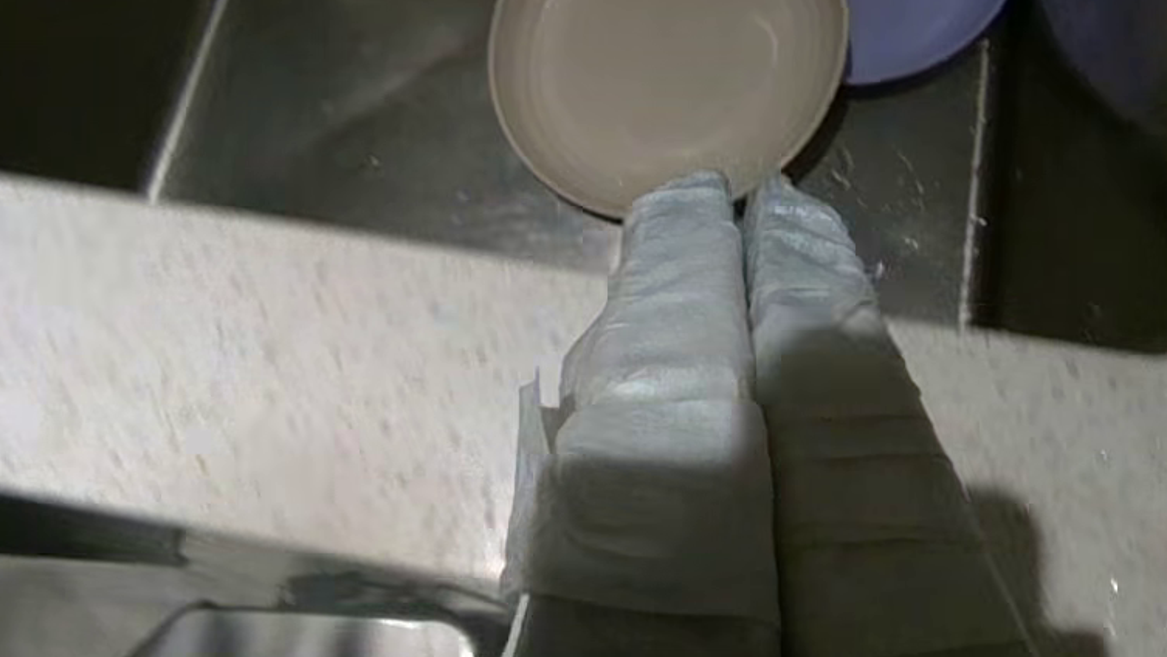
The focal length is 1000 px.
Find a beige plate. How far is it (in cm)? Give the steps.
Pixel: (670, 10)
Opposite edges: (491, 66), (845, 7)
Span in the image = √((845 − 491)² + (66 − 7)²) = 359 px
Actual span ≈ 18.8 cm
Depth = focal length × actual span / span in the image = 1000 × 18.8 / 359 = 52.4 cm
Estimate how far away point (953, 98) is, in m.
0.532
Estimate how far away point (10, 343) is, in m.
0.312
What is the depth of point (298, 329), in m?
0.307
